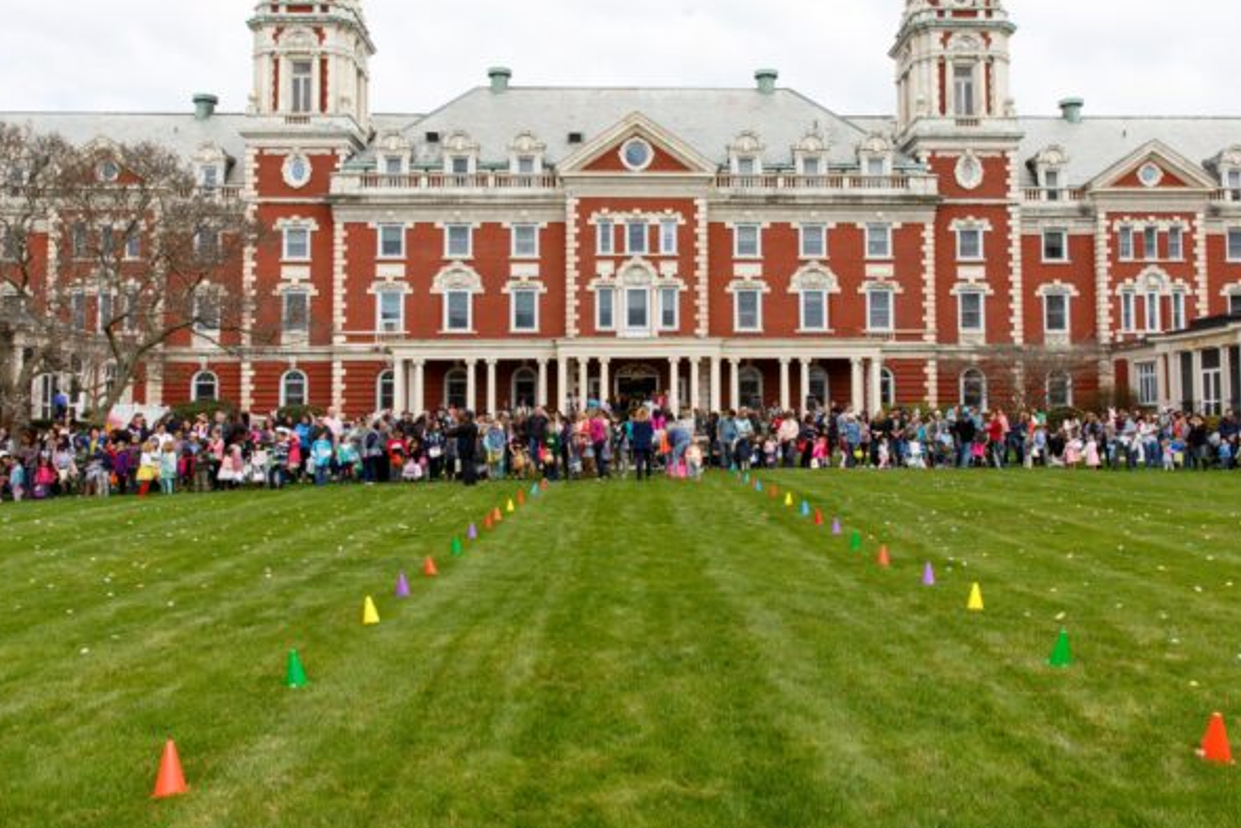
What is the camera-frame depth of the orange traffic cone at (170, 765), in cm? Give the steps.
Edge pixels: (171, 738), (160, 799)
Actual size across the view ≈ 32.5 cm
Apparent size = √((171 − 160)² + (799 − 738)²) = 62 px
Focal length ≈ 1080 px
Depth = focal length × actual size / apparent size = 1080 × 32.5 / 62 = 566.1 cm
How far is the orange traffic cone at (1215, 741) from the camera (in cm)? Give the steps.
Edge pixels: (1214, 711), (1222, 764)
Actual size across the view ≈ 29.5 cm
Apparent size = √((1222 − 1214)² + (764 − 711)²) = 54 px
Depth = focal length × actual size / apparent size = 1080 × 29.5 / 54 = 590.0 cm
